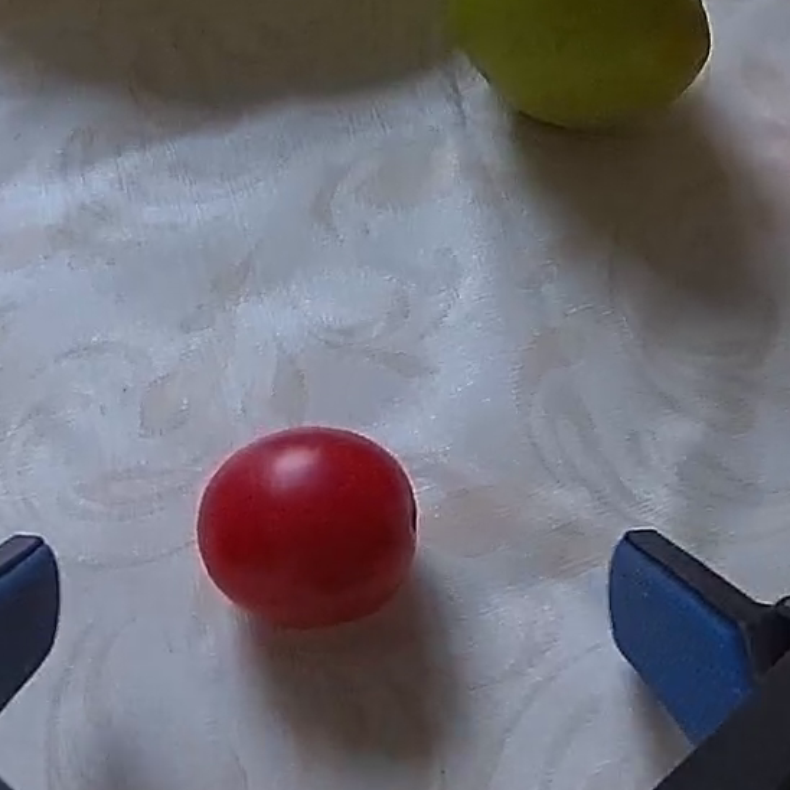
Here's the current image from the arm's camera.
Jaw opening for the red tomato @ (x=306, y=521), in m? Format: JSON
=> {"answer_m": 0.032}
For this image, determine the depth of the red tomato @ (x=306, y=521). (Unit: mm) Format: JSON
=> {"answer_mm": 150}
